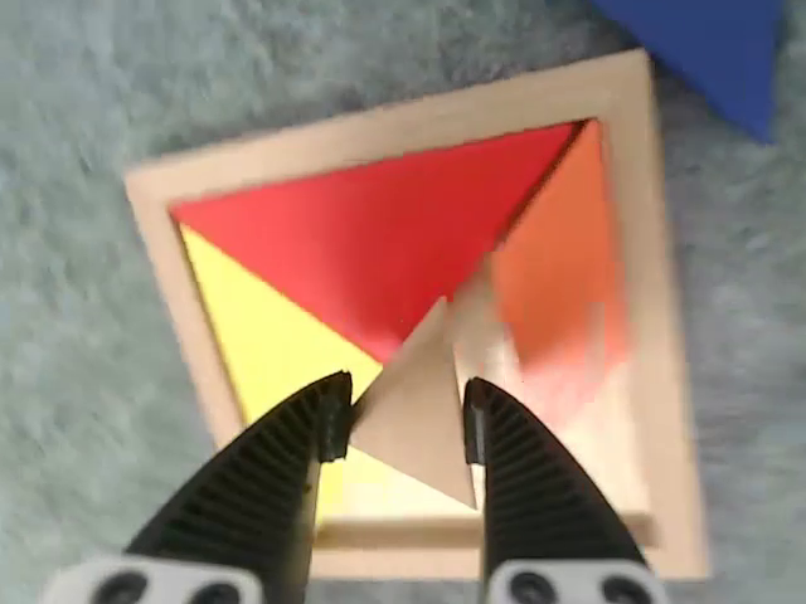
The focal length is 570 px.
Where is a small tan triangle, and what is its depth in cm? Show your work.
Position in the image: (421, 365)
Endpoints: (358, 417), (460, 403)
Size in pixels = sqrt((460 - 358)**2 + (417 - 403)**2) = 103 px
True size ~ 2.2 cm
Distance = focal length * true size / size in pixels = 570 * 2.2 / 103 = 12.2 cm
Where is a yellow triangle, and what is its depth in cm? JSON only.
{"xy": [275, 346], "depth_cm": 15.5}
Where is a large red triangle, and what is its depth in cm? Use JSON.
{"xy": [365, 244], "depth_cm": 13.3}
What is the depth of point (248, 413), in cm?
16.5
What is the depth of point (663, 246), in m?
0.117
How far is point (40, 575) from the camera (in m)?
0.237
